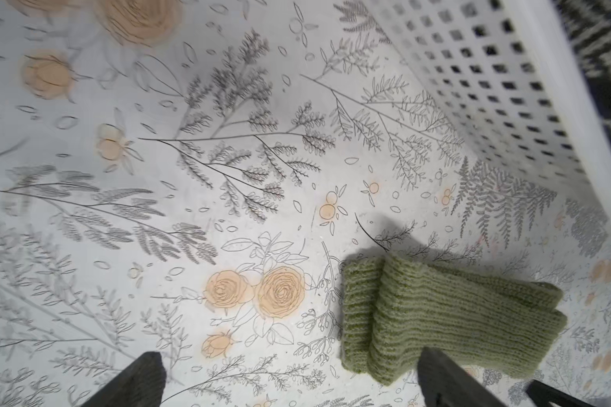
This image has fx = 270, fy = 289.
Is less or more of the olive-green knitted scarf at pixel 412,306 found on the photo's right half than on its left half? more
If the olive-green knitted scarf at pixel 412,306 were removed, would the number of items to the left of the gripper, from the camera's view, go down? no
